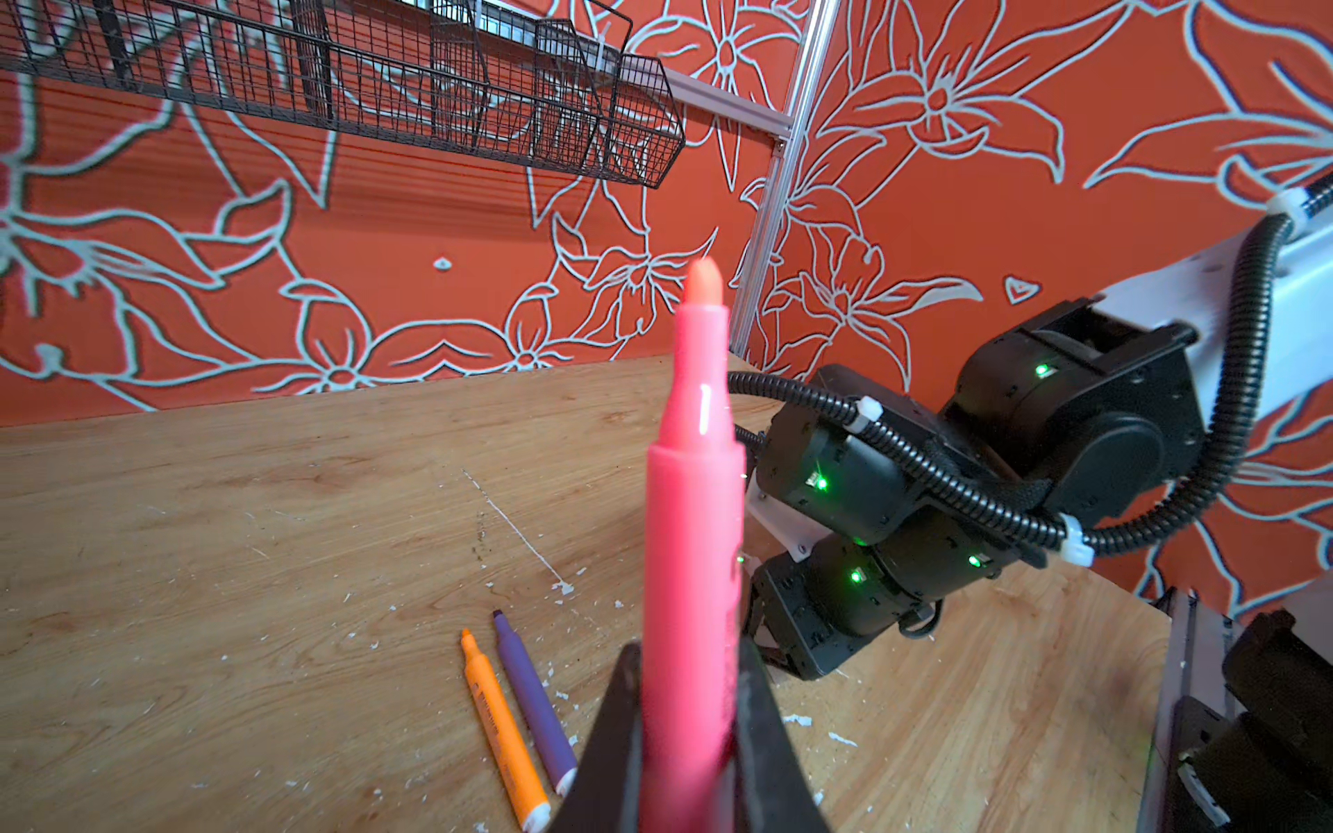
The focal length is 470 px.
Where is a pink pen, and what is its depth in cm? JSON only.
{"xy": [696, 455], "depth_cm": 6.8}
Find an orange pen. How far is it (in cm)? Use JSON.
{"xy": [525, 791], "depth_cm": 24.5}
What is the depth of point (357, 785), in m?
0.240
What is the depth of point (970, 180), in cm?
65.9
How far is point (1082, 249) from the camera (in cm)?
57.6
